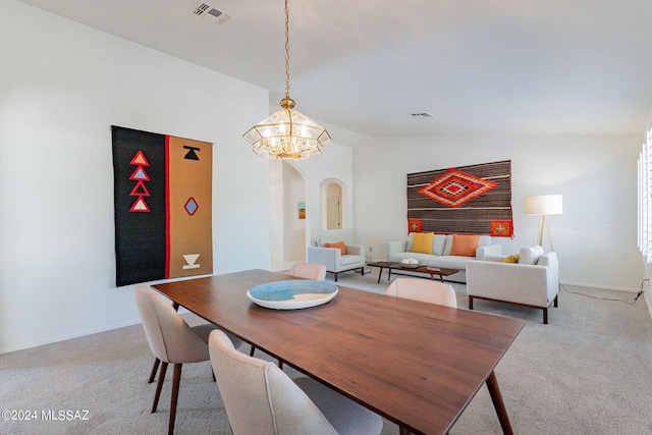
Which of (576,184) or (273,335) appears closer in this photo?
(273,335)

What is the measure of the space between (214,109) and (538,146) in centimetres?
512

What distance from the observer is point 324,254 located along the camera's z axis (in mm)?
5625

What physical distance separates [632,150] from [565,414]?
4490 millimetres

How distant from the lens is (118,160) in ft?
10.4

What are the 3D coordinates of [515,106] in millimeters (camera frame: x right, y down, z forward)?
(2334, -1364, 3746)

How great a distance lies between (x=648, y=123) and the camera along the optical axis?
11.6 feet

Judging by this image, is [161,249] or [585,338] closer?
[585,338]

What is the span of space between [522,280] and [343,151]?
511cm

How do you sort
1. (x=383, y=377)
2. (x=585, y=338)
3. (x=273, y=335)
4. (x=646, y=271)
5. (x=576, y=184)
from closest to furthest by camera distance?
(x=383, y=377) → (x=273, y=335) → (x=585, y=338) → (x=646, y=271) → (x=576, y=184)

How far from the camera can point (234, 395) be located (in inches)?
35.3

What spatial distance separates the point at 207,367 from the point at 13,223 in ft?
6.95

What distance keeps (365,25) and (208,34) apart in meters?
1.58

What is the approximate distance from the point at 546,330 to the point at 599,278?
256 cm

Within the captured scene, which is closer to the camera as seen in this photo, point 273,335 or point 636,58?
point 273,335

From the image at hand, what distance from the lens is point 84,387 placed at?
207 centimetres

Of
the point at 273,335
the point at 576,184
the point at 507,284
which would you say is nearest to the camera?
the point at 273,335

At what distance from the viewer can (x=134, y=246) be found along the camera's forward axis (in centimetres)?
327

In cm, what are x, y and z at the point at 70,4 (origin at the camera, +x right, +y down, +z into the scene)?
(-224, -187, 267)

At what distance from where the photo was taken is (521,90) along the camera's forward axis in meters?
3.22

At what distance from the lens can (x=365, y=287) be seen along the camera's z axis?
482cm

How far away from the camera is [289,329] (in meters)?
1.30

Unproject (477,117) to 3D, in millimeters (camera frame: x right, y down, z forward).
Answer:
(2217, -1463, 4469)
